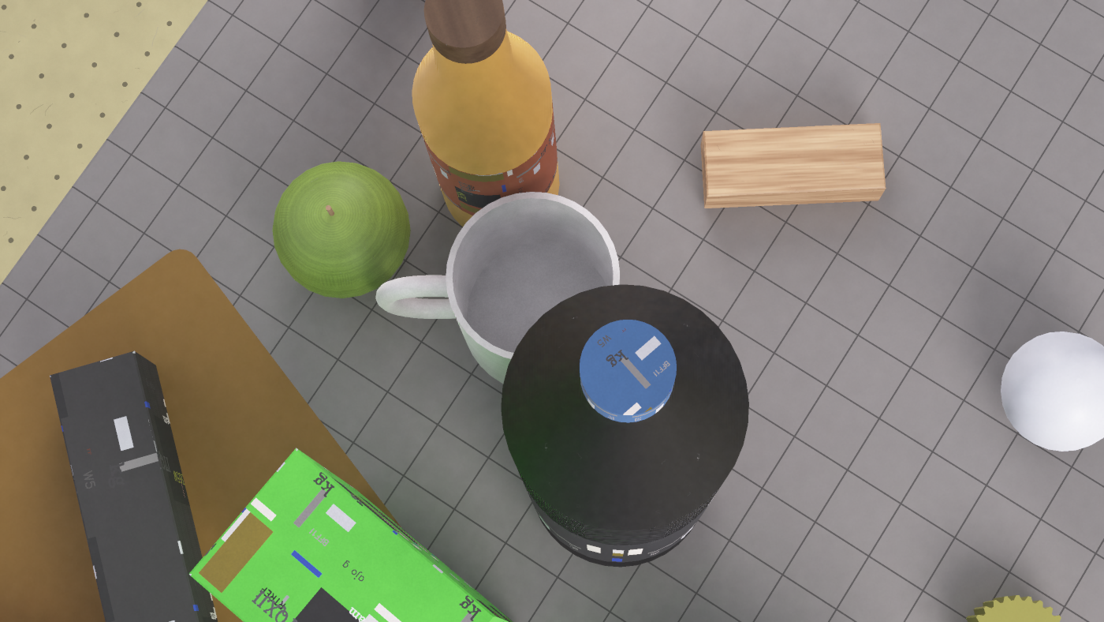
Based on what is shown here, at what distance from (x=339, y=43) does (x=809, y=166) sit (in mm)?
252

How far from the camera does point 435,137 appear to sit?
70.7 centimetres

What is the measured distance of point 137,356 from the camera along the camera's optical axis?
0.80 metres

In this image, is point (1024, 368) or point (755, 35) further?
point (755, 35)

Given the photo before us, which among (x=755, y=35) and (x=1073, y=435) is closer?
(x=1073, y=435)

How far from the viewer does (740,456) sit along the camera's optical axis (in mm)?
818

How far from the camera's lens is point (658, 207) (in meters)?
0.84

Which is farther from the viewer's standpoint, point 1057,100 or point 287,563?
point 1057,100

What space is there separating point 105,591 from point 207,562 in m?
0.15

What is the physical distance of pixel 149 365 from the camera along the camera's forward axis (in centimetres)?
82.0

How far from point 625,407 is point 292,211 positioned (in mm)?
326

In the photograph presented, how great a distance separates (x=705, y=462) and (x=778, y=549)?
0.836 feet

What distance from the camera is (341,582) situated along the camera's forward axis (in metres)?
0.65

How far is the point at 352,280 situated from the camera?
79.5 centimetres

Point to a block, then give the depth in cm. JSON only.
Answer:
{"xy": [792, 166], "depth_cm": 82.3}

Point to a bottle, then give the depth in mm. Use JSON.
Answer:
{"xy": [483, 107], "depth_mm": 679}

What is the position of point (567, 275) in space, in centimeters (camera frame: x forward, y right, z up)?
(83.5, 0.8, 1.8)

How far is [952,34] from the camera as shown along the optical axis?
0.86m

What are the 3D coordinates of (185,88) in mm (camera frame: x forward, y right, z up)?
(866, -191, 116)
